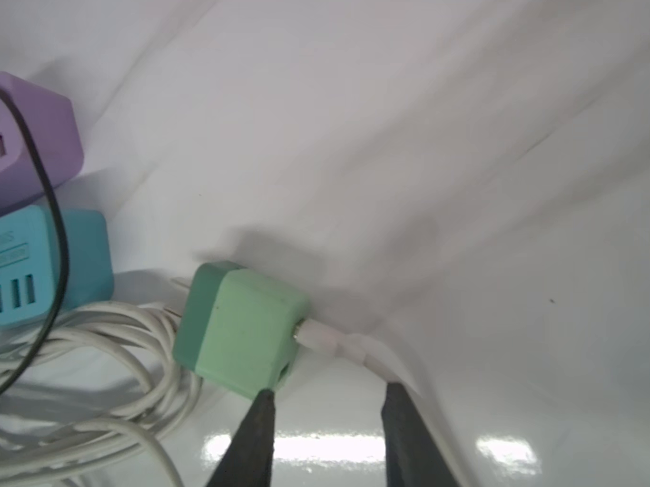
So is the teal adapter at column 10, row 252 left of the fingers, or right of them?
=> left
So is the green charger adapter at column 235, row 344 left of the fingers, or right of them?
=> left
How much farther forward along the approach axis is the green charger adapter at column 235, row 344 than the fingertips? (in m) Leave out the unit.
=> 0.029
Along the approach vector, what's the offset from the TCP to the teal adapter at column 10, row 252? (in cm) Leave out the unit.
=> 6.8
